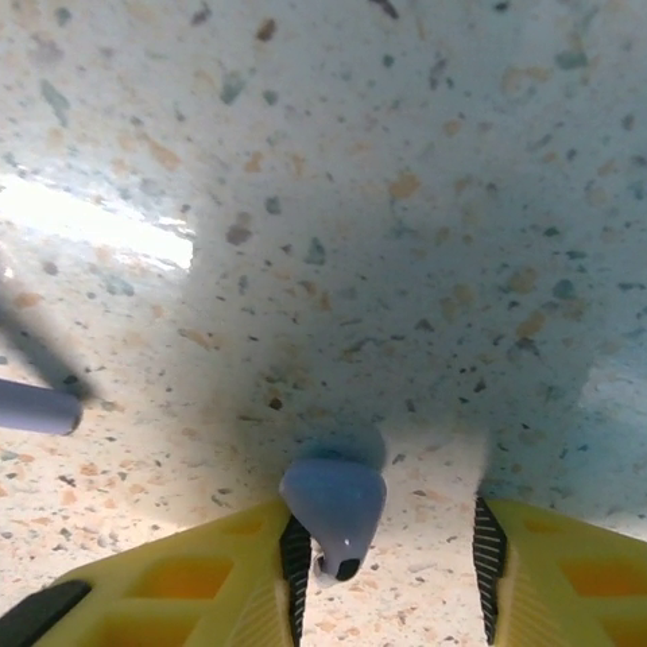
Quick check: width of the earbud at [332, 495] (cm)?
1.4
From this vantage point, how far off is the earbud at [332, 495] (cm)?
8.1
